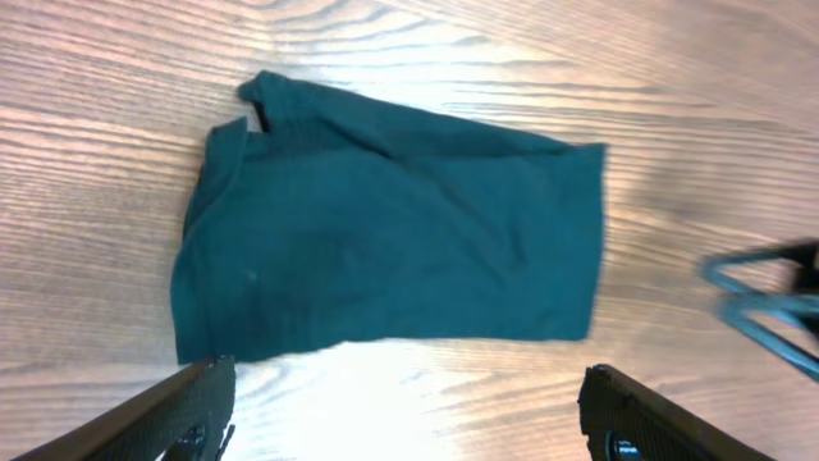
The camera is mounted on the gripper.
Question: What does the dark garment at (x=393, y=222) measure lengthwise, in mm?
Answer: 335

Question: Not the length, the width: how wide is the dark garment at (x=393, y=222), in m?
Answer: 0.18

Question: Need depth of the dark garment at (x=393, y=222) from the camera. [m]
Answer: 0.32

